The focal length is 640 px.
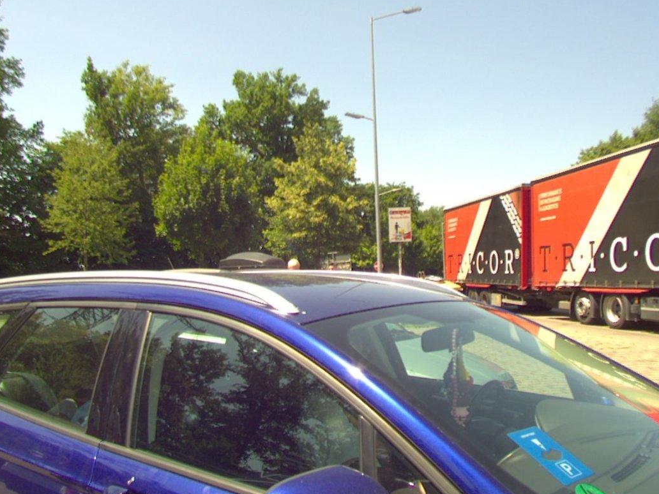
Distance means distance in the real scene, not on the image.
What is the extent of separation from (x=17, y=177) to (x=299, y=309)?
39.4 m

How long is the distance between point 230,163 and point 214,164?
1.46 m

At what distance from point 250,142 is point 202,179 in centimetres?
3632

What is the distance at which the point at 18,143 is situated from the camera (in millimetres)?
42230

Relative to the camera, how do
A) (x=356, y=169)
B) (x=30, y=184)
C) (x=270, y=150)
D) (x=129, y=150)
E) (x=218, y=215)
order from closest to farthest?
(x=356, y=169), (x=218, y=215), (x=30, y=184), (x=129, y=150), (x=270, y=150)

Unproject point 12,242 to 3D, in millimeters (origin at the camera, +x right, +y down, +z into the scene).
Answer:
(-18900, -244, 36517)

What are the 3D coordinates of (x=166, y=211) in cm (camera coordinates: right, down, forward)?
(-892, -187, 3408)

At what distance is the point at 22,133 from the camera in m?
41.8

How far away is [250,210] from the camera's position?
36.3 meters

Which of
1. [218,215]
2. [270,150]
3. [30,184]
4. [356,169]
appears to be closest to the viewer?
[356,169]

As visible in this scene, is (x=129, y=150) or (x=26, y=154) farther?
(x=129, y=150)

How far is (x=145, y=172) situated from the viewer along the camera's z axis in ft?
157

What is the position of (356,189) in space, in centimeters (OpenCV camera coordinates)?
(97, -215, 2467)

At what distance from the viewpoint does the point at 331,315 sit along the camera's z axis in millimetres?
2487

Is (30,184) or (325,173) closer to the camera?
(325,173)

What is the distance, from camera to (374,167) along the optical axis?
27.5m

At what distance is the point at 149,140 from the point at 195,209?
17743 millimetres

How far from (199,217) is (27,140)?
1569cm

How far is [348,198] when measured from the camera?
23.6 m

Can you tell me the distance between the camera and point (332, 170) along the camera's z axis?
24.7 meters

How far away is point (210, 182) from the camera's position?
34.7 meters

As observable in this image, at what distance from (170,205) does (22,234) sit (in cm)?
1233
